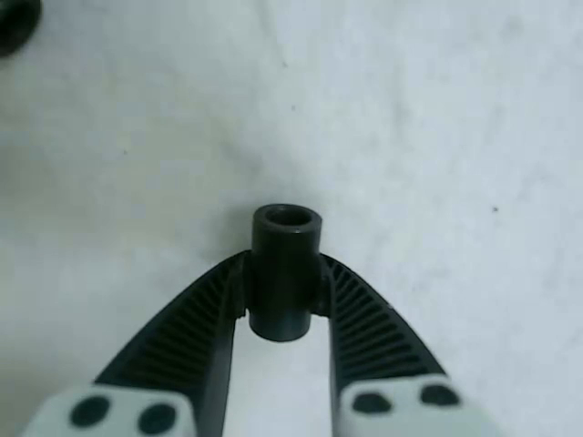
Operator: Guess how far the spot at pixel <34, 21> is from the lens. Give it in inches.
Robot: 4.8 in
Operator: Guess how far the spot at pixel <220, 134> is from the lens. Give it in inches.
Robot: 5.4 in
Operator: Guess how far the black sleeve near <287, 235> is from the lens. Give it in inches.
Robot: 4.6 in
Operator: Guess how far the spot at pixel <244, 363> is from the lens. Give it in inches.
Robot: 6.5 in
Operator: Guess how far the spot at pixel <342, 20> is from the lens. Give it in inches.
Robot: 4.9 in
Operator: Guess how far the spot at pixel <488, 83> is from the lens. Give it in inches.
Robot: 5.2 in
